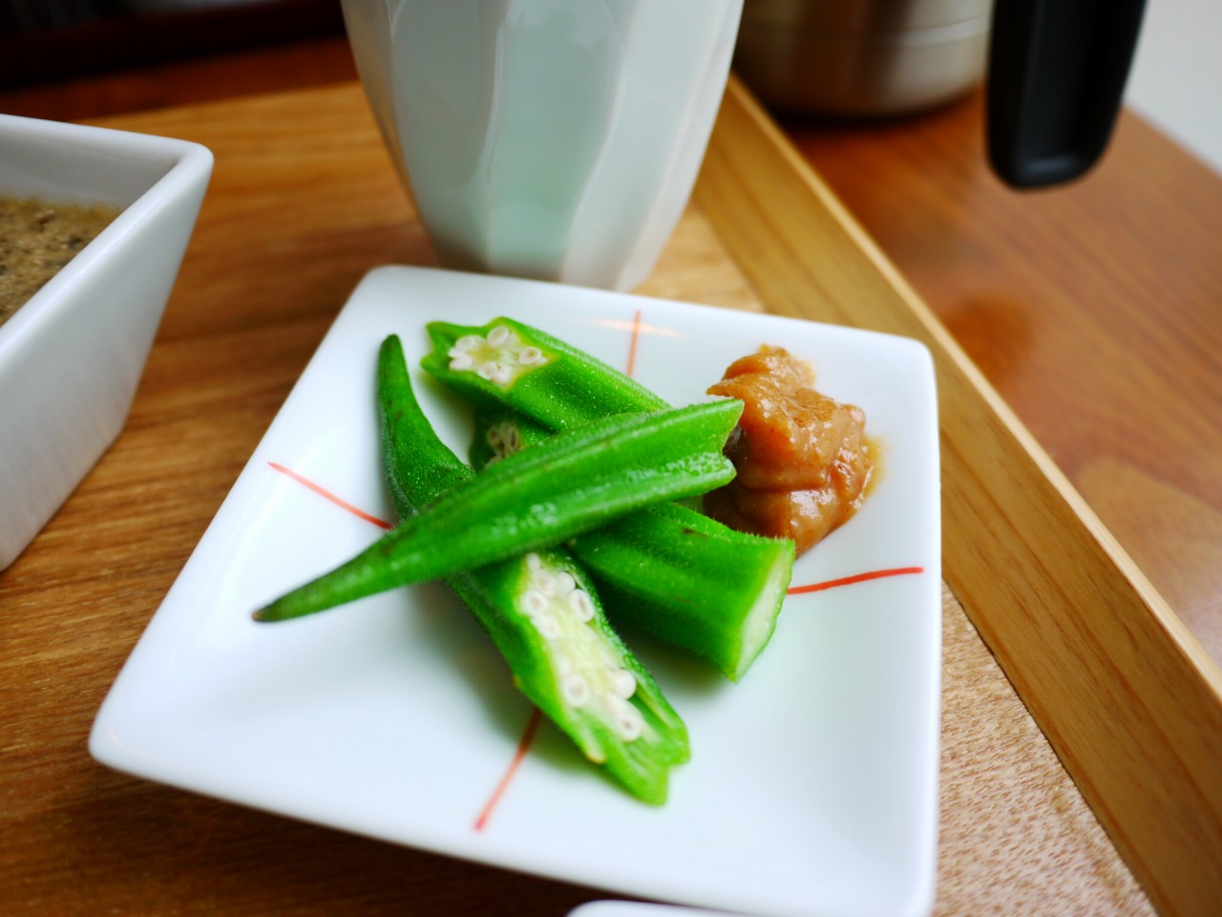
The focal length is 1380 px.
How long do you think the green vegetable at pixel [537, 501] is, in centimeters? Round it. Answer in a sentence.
Taking its longest dimension, the green vegetable at pixel [537, 501] measures about 6 centimeters.
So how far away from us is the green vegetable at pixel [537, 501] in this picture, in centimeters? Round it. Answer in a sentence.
From the lens, the green vegetable at pixel [537, 501] is about 16 centimeters away.
